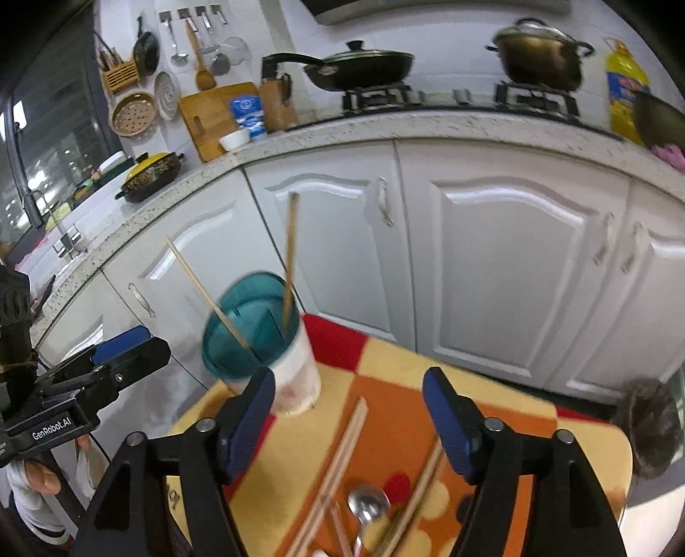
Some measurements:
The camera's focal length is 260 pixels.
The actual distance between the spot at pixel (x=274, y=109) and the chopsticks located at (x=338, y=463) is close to 1061 mm.
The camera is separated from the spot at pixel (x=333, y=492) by 224 mm.
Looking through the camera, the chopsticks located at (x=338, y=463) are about 248 mm away.
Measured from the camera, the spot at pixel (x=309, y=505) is 219 mm away.
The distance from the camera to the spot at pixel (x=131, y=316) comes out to 467 mm.
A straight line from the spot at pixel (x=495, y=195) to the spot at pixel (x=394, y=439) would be 410 mm long.
